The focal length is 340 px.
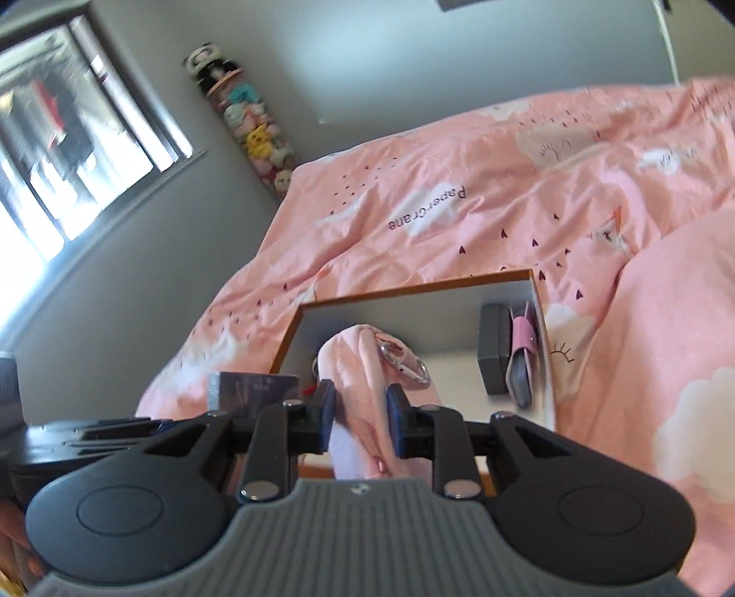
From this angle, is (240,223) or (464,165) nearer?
(464,165)

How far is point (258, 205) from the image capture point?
2.059 m

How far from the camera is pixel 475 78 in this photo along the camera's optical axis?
144.5 centimetres

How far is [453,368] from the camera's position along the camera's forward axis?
430mm

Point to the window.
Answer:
(69, 138)

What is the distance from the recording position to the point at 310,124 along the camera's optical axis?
6.261 feet

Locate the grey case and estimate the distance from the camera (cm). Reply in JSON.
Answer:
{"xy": [494, 349], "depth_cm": 33.8}

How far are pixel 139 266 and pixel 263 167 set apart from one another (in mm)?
1027

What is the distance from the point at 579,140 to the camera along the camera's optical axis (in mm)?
615

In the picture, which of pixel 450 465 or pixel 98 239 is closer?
pixel 450 465

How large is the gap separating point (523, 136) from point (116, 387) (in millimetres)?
1704

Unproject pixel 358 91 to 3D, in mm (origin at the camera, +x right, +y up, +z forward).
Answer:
(-35, 1240, 1681)

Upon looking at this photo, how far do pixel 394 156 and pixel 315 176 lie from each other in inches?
10.69

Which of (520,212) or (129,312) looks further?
(129,312)

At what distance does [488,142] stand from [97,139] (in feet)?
7.097

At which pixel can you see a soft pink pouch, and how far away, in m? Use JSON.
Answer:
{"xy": [356, 381], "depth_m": 0.136}

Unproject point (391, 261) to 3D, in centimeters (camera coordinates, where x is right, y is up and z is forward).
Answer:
(5.0, 8.8, 62.7)

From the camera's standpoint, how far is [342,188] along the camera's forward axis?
3.308ft

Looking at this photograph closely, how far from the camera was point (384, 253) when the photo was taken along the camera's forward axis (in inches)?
25.23

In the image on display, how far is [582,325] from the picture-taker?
1.163ft
